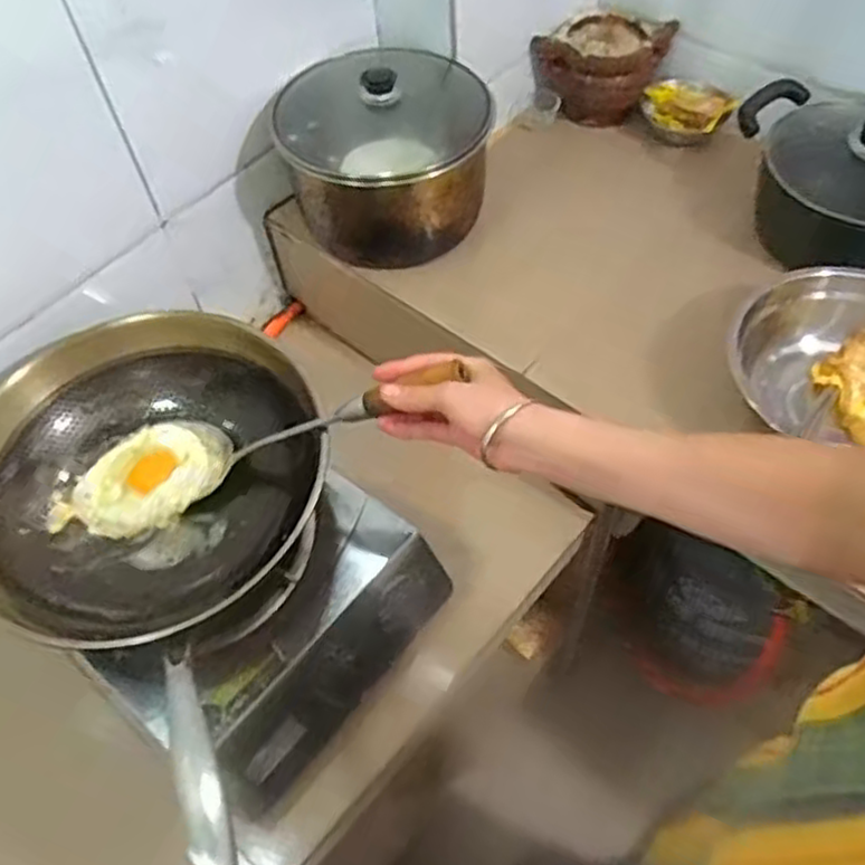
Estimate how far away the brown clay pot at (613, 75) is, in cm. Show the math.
Endpoints: (529, 45), (671, 45)
Real span ≈ 18.0 cm
Span in pixels = 671 − 529 = 142 px
Focal length ≈ 790 px
Distance = focal length × real span / span in pixels = 790 × 18.0 / 142 = 100.1 cm
